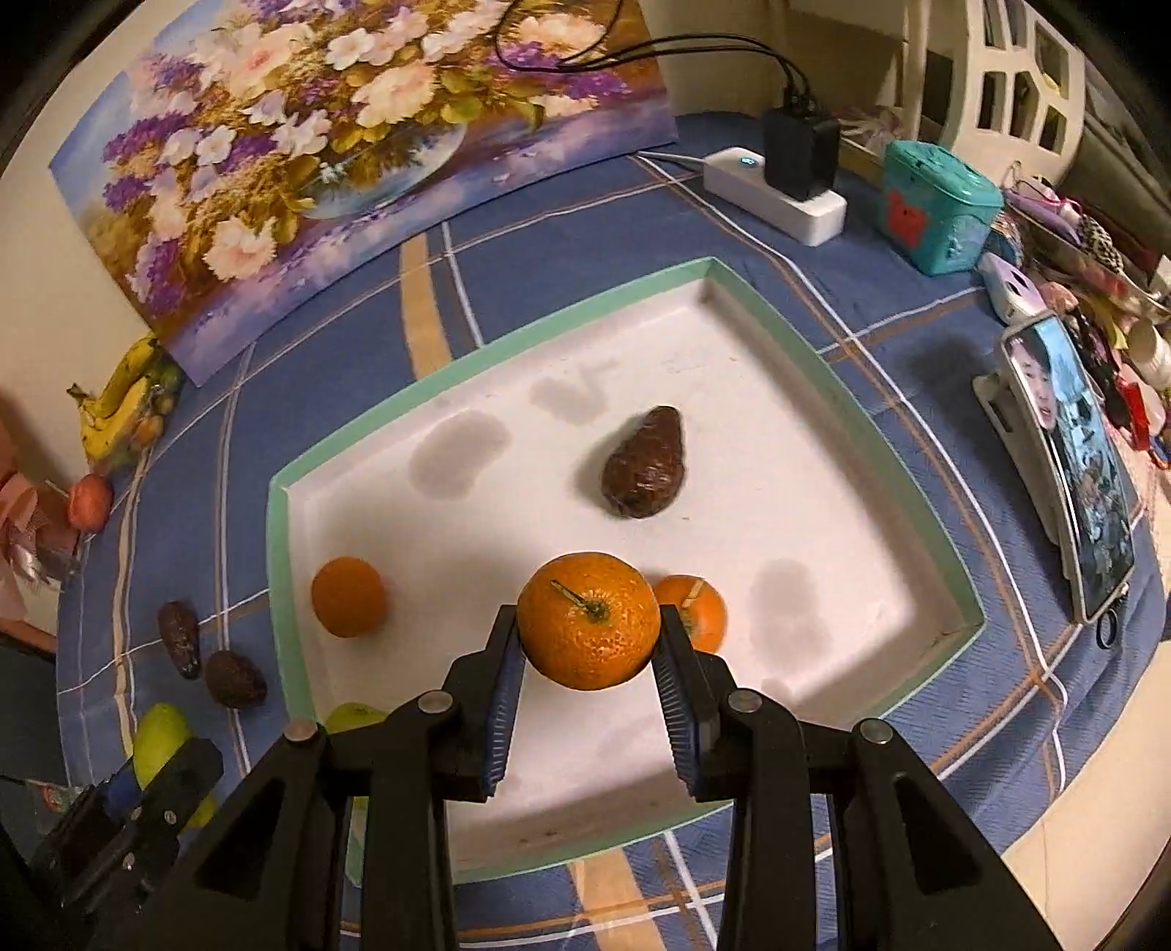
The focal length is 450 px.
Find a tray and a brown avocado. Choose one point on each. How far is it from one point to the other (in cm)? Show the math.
Tray: at (506, 344), depth ≈ 22.3 cm
Brown avocado: at (644, 466), depth ≈ 17.5 cm
Offset across the image ≈ 9.4 cm
Depth offset = 22.3 - 17.5 = 4.8 cm
Distance = √(offset across the image² + depth offset²) = √(9.4² + 4.8²) = 10.6 cm
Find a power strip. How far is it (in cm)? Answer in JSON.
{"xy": [776, 194], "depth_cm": 24.3}
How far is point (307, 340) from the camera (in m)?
0.32
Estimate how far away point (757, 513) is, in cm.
18.7
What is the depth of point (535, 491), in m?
0.21
